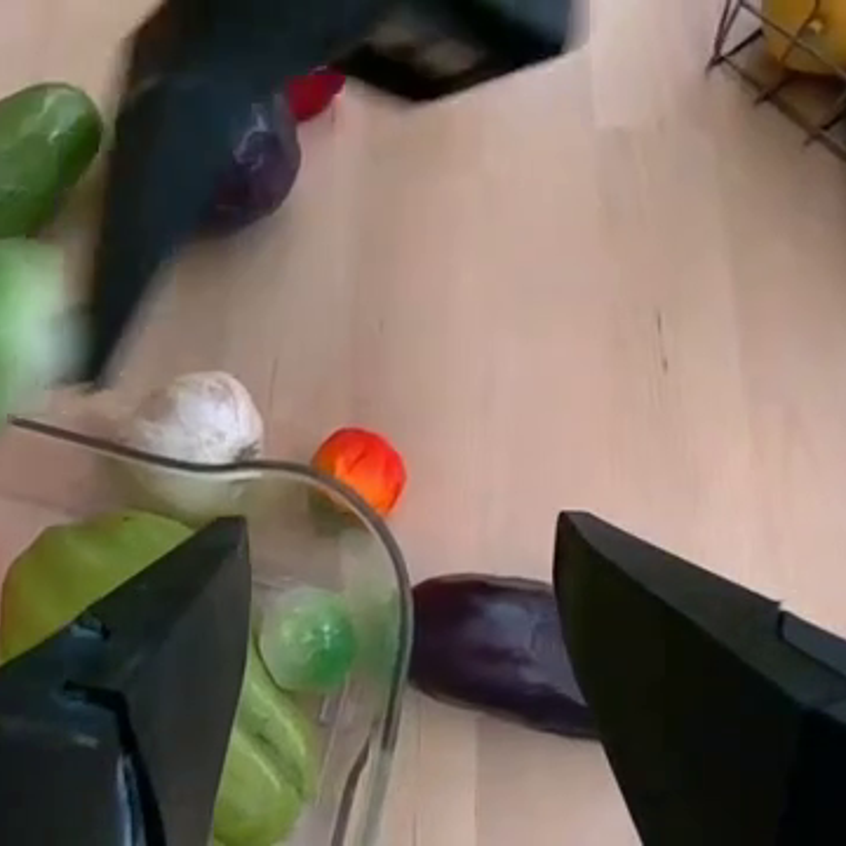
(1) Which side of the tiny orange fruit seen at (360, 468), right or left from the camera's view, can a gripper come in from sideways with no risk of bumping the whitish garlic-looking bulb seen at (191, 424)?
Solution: right
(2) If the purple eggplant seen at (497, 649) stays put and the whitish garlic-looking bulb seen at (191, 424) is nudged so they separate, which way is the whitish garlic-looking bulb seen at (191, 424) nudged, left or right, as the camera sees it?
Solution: left
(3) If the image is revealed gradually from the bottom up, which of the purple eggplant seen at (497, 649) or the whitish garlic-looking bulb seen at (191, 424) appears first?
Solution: the purple eggplant
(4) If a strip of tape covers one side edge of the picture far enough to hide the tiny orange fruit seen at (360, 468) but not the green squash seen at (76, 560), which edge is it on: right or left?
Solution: right
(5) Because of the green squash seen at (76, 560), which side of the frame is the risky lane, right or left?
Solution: left
